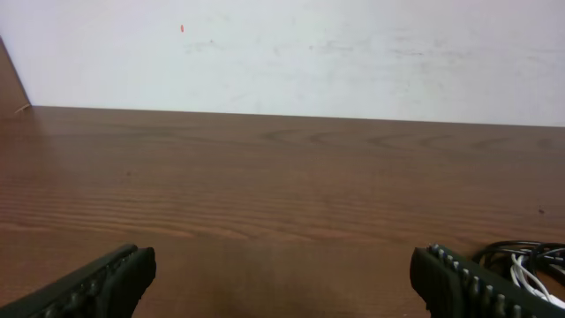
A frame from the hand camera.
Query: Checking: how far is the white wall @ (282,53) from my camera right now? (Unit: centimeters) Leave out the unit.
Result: 55.6
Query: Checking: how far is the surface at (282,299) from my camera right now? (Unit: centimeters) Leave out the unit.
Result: 26.1
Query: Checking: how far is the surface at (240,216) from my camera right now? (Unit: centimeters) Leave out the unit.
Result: 35.0
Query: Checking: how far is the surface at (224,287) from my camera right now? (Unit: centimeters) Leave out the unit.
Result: 26.9
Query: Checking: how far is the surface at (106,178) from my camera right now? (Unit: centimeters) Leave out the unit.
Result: 40.5
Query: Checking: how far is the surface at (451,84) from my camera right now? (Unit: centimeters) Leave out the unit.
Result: 58.1
